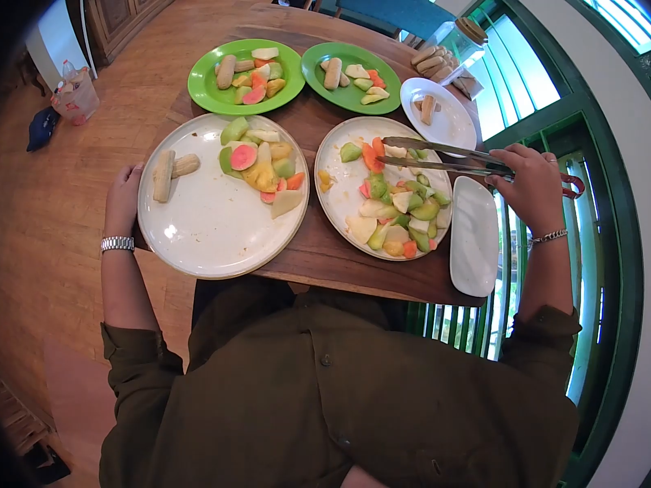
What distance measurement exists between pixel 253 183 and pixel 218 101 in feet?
0.560

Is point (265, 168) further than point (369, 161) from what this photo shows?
No

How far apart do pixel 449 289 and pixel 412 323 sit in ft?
1.546

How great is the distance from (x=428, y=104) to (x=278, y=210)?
0.401 meters

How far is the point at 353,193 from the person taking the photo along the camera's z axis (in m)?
0.386

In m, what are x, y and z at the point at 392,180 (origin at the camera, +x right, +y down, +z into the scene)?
(0.114, -0.110, 0.409)

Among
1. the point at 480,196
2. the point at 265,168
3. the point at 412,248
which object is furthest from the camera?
the point at 480,196

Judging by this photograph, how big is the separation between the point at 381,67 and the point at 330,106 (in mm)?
177

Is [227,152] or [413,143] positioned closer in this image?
[227,152]

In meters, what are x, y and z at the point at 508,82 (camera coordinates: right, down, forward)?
(0.515, -0.482, 0.463)

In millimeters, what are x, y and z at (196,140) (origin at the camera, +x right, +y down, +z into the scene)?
(-204, -162, 330)

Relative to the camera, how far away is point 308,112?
40.4 cm

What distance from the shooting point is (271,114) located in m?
0.385

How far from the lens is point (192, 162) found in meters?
0.313

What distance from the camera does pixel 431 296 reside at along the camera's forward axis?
0.405 metres

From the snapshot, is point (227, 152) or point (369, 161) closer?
point (227, 152)

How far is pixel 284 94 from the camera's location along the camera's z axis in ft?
1.220

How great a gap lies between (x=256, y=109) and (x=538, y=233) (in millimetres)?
439

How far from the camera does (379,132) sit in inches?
16.76

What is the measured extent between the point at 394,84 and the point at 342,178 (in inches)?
10.58

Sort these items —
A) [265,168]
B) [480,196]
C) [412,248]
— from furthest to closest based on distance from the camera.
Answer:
[480,196] > [412,248] > [265,168]

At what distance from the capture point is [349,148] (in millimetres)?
385

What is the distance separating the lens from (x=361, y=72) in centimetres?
43.1
